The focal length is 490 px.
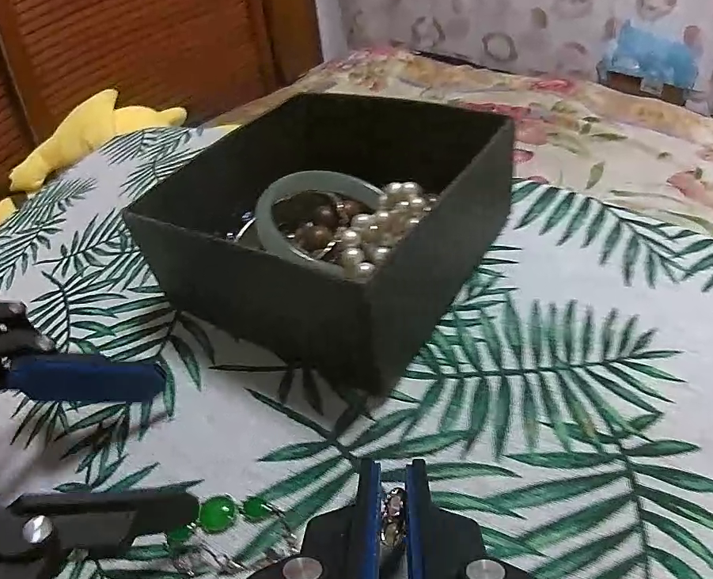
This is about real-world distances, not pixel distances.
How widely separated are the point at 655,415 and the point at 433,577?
11.8cm

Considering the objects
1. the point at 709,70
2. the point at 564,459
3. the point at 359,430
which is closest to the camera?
the point at 564,459

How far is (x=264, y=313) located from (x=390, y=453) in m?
0.067

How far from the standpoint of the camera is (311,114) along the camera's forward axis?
0.262 metres

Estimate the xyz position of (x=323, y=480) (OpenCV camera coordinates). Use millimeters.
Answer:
(-12, 62, 151)

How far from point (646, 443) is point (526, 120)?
1017 mm

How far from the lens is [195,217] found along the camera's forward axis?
228 millimetres

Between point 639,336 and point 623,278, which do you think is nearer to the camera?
point 639,336

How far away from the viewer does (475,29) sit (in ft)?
5.982

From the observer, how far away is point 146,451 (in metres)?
0.169

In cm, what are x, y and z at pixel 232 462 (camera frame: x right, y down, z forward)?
(-4.5, 6.0, 16.1)

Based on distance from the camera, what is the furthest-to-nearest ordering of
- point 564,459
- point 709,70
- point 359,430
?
1. point 709,70
2. point 359,430
3. point 564,459

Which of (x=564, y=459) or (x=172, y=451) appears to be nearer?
(x=564, y=459)

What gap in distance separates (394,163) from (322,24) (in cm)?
229.7

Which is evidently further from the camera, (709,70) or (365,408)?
(709,70)

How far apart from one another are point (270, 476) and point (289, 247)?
0.084 meters

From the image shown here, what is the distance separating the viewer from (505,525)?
129mm

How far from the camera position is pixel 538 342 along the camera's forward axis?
17.9cm

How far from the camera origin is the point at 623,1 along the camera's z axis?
1.412 m

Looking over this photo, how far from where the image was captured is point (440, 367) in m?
0.178

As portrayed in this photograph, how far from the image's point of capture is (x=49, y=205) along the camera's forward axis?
37.0 cm

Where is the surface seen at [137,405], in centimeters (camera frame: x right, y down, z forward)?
(-9.3, 4.6, 18.7)

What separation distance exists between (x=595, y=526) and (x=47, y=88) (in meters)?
1.099
